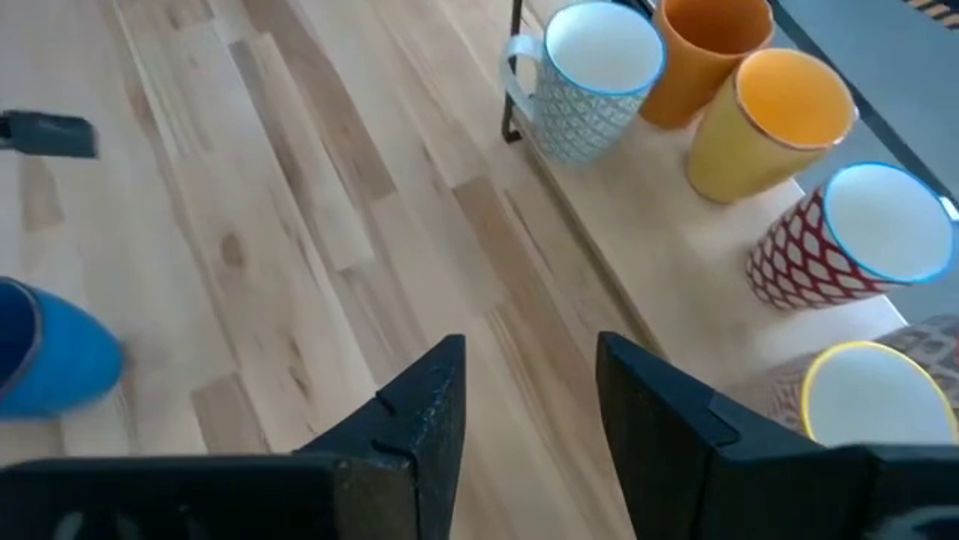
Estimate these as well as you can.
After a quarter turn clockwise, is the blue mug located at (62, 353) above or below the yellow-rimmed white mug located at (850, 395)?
Above.
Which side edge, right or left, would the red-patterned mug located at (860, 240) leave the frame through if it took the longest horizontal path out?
Left.
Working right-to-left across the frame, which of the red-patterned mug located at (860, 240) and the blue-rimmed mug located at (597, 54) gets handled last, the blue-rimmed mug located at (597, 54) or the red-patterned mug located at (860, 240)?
The blue-rimmed mug.
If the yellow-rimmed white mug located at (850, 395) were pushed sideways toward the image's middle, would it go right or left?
Left.
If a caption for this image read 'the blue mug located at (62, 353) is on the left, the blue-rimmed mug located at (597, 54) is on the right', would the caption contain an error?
No.
